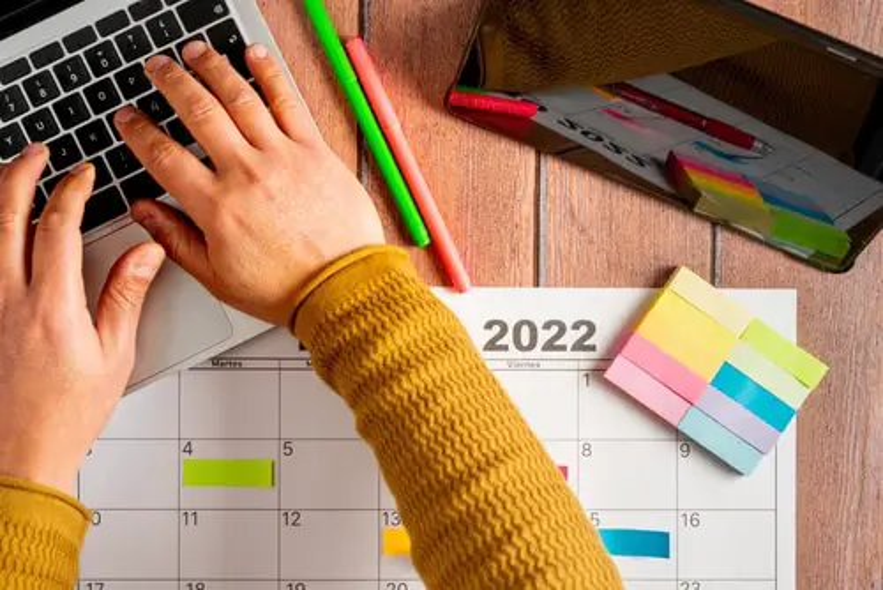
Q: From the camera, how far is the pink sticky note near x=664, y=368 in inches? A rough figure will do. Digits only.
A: 30
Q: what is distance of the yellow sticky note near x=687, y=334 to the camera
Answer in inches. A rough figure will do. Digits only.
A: 30
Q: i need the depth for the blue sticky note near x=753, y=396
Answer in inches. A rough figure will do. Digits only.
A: 29
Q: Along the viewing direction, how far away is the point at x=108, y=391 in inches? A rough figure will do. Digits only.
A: 27
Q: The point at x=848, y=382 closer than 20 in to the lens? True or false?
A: false
